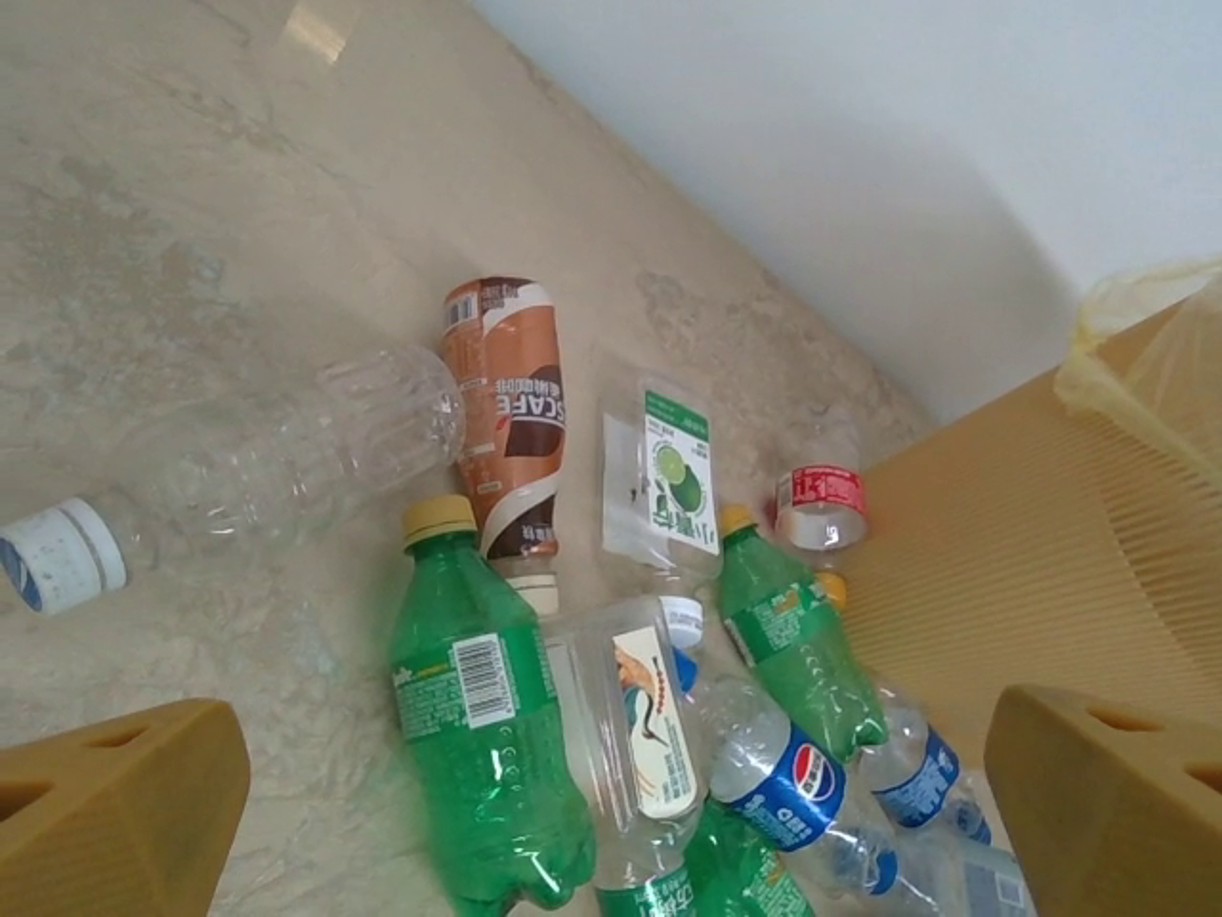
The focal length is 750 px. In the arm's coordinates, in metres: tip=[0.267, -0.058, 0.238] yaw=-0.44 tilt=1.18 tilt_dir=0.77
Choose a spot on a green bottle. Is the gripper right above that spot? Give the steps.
Green bottle: at (478, 736)
Going straight down, the gripper lands at: (151, 854)
Error right in the picture ≈ 0.082 m
Error up in the picture ≈ 0.040 m
Picture right, in the arm's axes = (cos(yaw), sin(yaw)) = (cos(-0.44), sin(-0.44)) = (0.905, -0.426)
Picture up, in the arm's axes = (-sin(yaw), cos(yaw)) = (0.426, 0.905)
Move = error right × picture right + error up × picture up = 0.082 × (0.905, -0.426) + 0.040 × (0.426, 0.905) = (0.091, 0.001) m
Goal = tip + move = (0.267, -0.058) + (0.091, 0.001) = (0.358, -0.057) m
Length of the move = √(0.091² + 0.001²) = 0.091 m
Lined up (within 0.02 m)? 0.091 ≥ 0.02, so no
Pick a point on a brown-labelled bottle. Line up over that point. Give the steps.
Brown-labelled bottle: at (506, 411)
Going straight down, the gripper lands at: (151, 854)
Error right in the picture ≈ 0.079 m
Error up in the picture ≈ 0.183 m
Picture right, in the arm's axes = (cos(yaw), sin(yaw)) = (cos(-0.44), sin(-0.44)) = (0.905, -0.426)
Picture up, in the arm's axes = (-sin(yaw), cos(yaw)) = (0.426, 0.905)
Move = error right × picture right + error up × picture up = 0.079 × (0.905, -0.426) + 0.183 × (0.426, 0.905) = (0.149, 0.132) m
Goal = tip + move = (0.267, -0.058) + (0.149, 0.132) = (0.416, 0.074) m
Length of the move = √(0.149² + 0.132²) = 0.199 m
Lined up before the move (within 0.02 m)? 0.199 ≥ 0.02, so no
